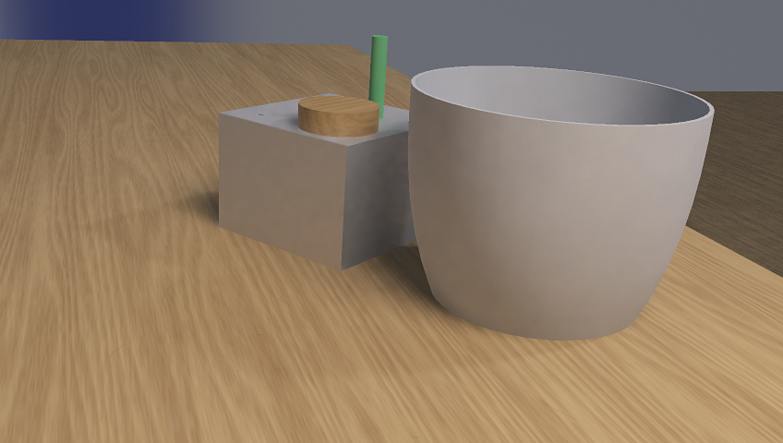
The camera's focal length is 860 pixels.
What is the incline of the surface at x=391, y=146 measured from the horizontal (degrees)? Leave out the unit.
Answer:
90
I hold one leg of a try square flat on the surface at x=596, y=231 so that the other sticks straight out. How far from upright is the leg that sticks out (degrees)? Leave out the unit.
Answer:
83
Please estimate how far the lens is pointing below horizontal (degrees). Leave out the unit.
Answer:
19
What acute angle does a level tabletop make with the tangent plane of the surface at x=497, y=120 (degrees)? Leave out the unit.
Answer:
90
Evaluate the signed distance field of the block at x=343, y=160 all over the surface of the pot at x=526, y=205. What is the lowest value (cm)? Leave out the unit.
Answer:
2.1
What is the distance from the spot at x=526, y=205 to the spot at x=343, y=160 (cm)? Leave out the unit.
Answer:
12.8
